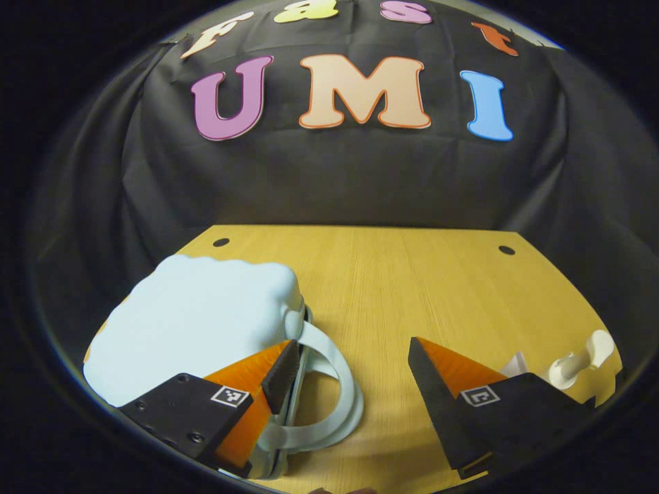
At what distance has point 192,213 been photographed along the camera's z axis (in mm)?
697

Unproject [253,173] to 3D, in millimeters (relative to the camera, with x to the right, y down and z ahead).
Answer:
(-227, -242, 587)

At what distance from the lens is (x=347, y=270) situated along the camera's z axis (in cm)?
44.3

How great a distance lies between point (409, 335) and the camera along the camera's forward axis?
0.915ft

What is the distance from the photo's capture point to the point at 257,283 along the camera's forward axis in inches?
7.49

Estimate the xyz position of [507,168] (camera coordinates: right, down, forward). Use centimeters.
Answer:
(52.7, -28.0, 46.0)

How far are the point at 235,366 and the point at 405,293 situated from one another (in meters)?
0.32

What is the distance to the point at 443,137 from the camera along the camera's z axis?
460mm

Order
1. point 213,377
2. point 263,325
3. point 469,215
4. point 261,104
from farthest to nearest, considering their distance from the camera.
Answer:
point 469,215 > point 261,104 > point 263,325 > point 213,377

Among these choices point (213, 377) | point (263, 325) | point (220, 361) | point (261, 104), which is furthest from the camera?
point (261, 104)

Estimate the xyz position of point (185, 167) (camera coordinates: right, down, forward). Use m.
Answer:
(-0.497, -0.305, 0.582)

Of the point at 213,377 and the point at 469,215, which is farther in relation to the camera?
the point at 469,215

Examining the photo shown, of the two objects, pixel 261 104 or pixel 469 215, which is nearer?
pixel 261 104

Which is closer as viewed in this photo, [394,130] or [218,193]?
[394,130]

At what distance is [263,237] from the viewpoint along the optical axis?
0.61 m

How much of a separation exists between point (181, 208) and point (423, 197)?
83.4 centimetres

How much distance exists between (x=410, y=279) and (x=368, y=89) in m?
0.53

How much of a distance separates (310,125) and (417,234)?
440mm

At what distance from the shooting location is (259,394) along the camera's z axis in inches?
2.96

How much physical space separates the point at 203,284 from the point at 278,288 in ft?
0.26

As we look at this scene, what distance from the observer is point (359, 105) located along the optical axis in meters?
0.44

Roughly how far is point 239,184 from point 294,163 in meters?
0.19

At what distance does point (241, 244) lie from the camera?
582 millimetres
